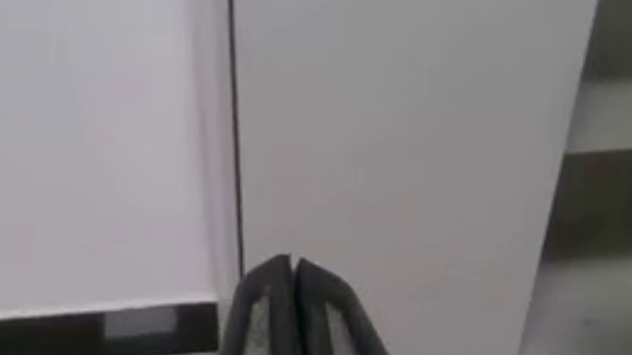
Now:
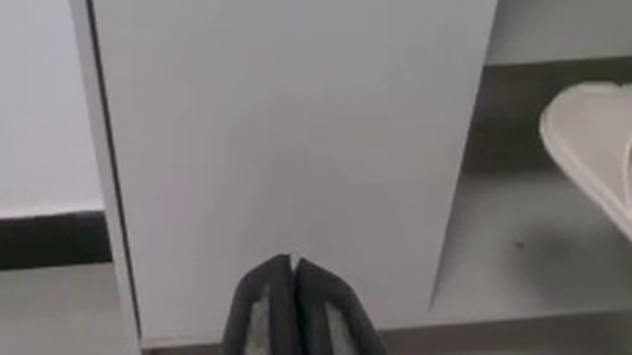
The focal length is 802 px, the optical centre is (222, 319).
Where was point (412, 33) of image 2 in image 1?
[507, 126]
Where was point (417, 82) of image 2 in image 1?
[510, 168]
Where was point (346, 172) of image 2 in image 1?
[446, 249]
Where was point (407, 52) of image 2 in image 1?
[503, 143]
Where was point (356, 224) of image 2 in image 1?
[452, 296]
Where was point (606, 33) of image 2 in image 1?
out of view
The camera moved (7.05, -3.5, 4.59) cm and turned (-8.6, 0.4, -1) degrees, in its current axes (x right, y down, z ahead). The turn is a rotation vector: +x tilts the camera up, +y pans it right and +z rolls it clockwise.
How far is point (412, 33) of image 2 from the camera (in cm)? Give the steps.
Match in image 1: (507, 126)
Lens distortion: small
With the camera's turn undone = (507, 126) rotated by (8.6, -0.4, 1) degrees = (519, -1)
Parallax in x = 519 - 412 = 107 px
Pixels from centre = 519 - 222 = 297 px
Depth = (focal length × move right - pixels from centre × move ahead) / parallax = (802 × 7.05 - 297 × 4.59) / 107 = (5654.1 - 1363.23) / 107 = 4290.87 / 107 = 40.1 cm
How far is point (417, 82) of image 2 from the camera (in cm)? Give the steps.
Match in image 1: (510, 168)
Lens distortion: small
With the camera's turn undone = (510, 168) rotated by (8.6, -0.4, 1) degrees = (519, 45)
Parallax in x = 519 - 417 = 102 px
Pixels from centre = 519 - 222 = 297 px
Depth = (focal length × move right - pixels from centre × move ahead) / parallax = (802 × 7.05 - 297 × 4.59) / 102 = (5654.1 - 1363.23) / 102 = 4290.87 / 102 = 42.1 cm
